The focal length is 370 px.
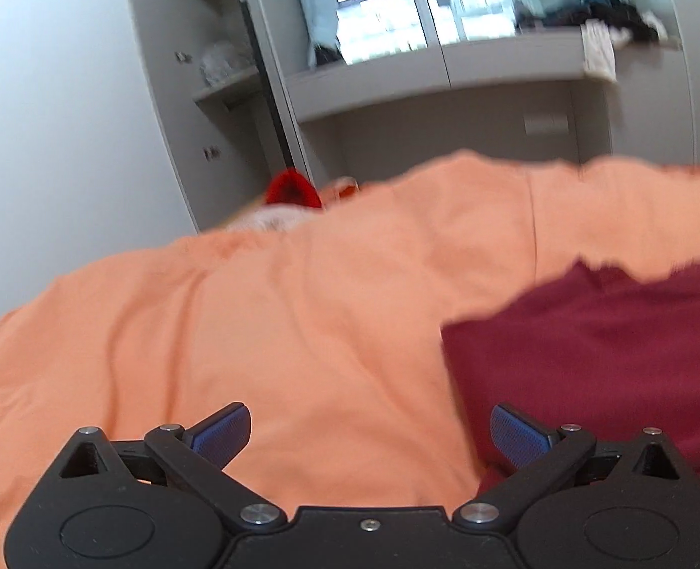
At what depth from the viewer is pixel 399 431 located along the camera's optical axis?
20.5 centimetres

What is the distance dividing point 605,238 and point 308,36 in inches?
78.56

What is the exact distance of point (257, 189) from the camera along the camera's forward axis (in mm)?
2257

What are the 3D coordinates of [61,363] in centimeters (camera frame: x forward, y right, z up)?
(29.0, -29.4, -7.1)

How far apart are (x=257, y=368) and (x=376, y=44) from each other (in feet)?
7.71

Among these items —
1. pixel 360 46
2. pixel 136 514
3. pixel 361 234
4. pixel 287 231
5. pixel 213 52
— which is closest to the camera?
pixel 136 514

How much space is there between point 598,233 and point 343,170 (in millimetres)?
1900

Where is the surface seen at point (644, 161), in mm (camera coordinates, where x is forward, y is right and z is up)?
(1225, 1293, 590)

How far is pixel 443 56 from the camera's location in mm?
1316

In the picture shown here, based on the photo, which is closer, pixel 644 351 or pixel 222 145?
pixel 644 351

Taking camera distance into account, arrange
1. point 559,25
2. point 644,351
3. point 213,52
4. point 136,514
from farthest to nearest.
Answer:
point 213,52
point 559,25
point 644,351
point 136,514

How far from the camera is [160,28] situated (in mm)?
1428

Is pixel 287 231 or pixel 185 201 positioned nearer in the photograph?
pixel 287 231

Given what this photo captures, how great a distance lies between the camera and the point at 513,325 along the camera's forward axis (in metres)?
0.23

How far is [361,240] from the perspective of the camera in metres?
0.46

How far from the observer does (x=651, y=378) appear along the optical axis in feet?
0.48

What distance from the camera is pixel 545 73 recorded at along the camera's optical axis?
3.981 feet

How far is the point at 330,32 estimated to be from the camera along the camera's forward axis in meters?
1.59

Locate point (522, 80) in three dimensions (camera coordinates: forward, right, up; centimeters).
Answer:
(127.7, 69.8, 87.1)

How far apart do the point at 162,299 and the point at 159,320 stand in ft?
0.20

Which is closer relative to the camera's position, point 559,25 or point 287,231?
point 287,231

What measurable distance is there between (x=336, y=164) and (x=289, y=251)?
1632mm

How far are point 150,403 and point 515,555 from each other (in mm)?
314
